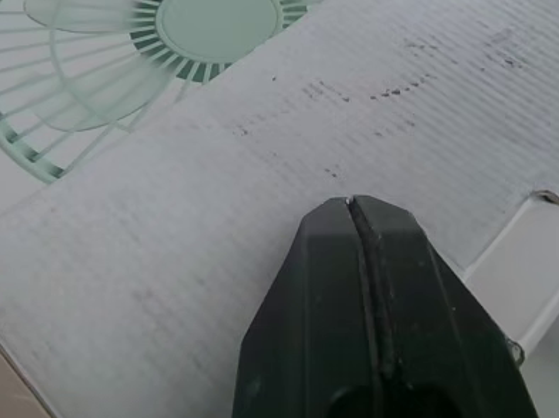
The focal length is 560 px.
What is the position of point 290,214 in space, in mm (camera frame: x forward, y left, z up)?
(105, -2, -1)

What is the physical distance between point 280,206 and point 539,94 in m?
0.065

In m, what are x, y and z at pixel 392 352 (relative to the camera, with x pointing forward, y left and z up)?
(0.061, -0.012, -0.016)

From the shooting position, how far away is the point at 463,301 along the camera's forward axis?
0.224 feet

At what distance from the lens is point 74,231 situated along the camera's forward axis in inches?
4.08

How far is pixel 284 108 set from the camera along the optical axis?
0.119 meters

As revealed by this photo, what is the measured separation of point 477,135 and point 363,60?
0.031 m

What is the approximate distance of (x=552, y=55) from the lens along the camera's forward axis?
4.96 inches

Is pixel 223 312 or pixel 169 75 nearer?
pixel 223 312

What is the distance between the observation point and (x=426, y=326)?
0.064m

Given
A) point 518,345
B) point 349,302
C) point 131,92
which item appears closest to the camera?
point 349,302

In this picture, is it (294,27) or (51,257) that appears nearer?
(51,257)

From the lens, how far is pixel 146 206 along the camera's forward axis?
106 mm

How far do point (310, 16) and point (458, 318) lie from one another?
0.092m

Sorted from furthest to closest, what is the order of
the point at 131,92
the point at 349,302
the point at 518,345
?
1. the point at 131,92
2. the point at 518,345
3. the point at 349,302

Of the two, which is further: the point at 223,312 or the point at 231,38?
the point at 231,38

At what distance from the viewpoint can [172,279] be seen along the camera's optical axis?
98mm

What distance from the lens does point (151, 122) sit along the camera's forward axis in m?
0.117

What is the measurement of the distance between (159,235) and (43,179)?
2.7 cm

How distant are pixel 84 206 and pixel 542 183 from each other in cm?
8.8

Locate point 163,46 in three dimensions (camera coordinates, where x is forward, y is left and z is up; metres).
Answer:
(0.129, 0.026, 0.037)

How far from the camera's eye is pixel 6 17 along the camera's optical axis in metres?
0.134

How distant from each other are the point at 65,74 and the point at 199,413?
0.079m
